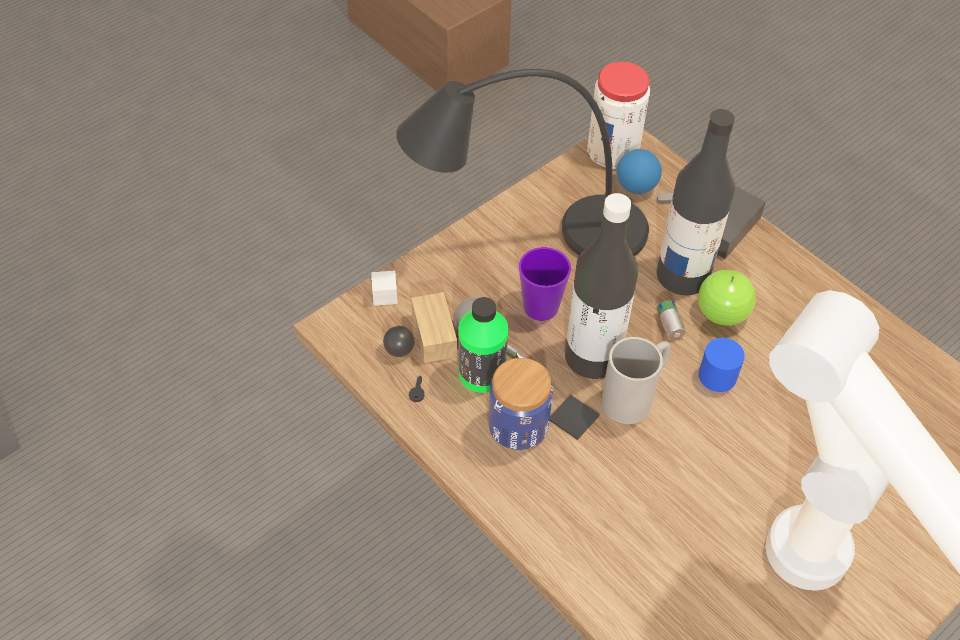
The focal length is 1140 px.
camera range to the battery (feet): 5.1
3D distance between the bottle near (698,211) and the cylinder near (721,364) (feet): 0.7
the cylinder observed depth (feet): 4.8
